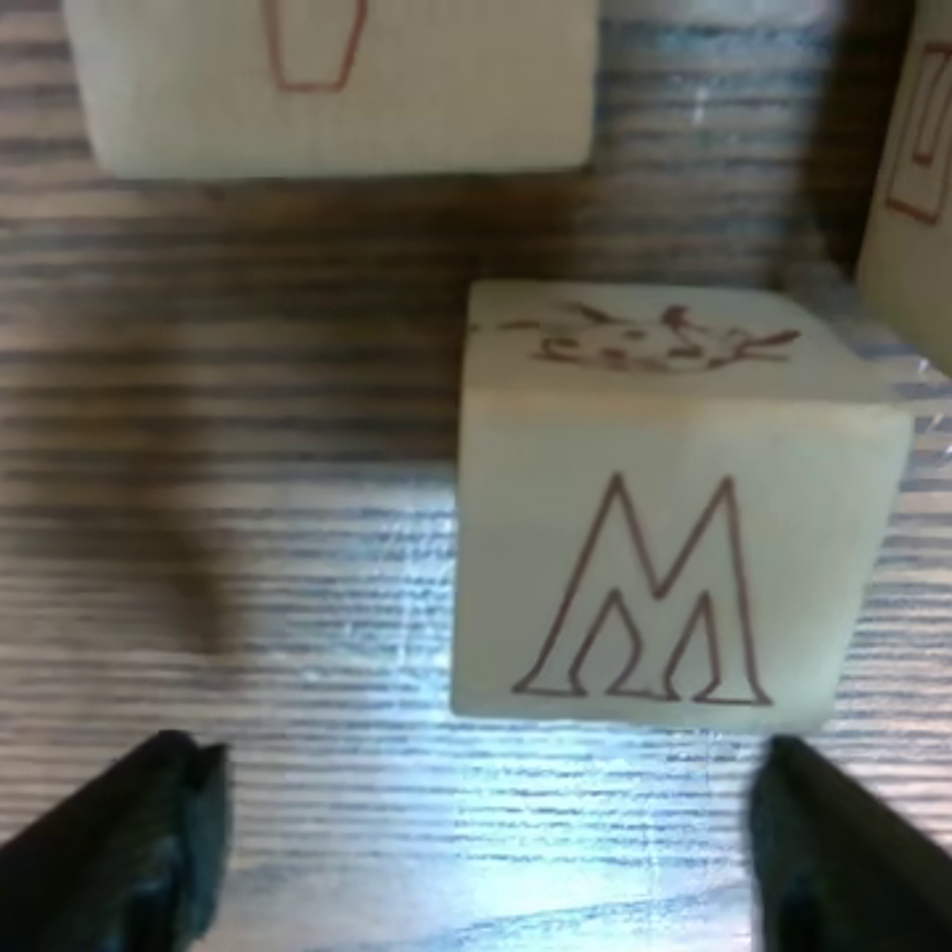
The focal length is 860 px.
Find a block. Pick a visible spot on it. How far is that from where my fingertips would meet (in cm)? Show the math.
Where the fingertips would meet: pixel (449, 782), depth: about 9.5 cm
Block: pixel (686, 437), depth: about 5.9 cm
Ahead = object depth - fingertip depth = 5.9 - 9.5 = -3.6 cm
Right of the fingertips: about 1.6 cm
Down from the fingertips: about -3.7 cm
Total distance = sqrt(ahead^2 + right^2 + down^2) = sqrt((-3.6)^2 + 1.6^2 + (-3.7)^2) = 5.4 cm
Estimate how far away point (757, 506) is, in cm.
6.0
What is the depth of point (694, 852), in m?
0.120
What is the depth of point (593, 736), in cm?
11.1
